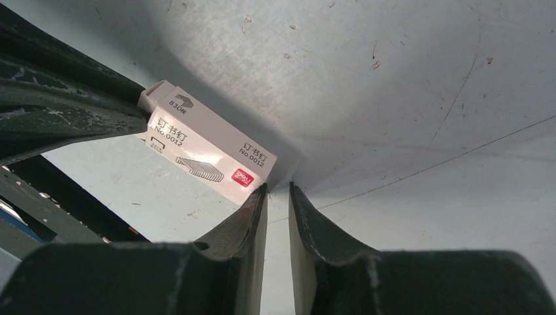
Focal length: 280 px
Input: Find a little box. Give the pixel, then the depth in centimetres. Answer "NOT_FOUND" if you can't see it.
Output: (206,154), 12.2 cm
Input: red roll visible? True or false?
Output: False.
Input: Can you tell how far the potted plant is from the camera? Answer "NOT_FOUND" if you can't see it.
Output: NOT_FOUND
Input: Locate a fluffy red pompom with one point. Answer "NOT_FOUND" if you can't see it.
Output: NOT_FOUND
